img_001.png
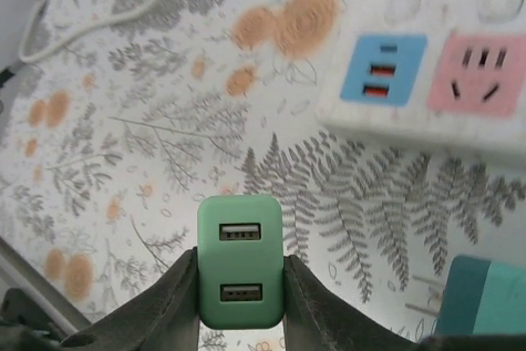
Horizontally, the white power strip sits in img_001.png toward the right.
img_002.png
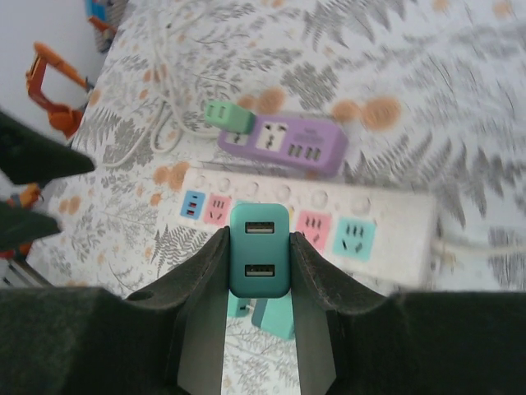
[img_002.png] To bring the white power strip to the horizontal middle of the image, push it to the left.
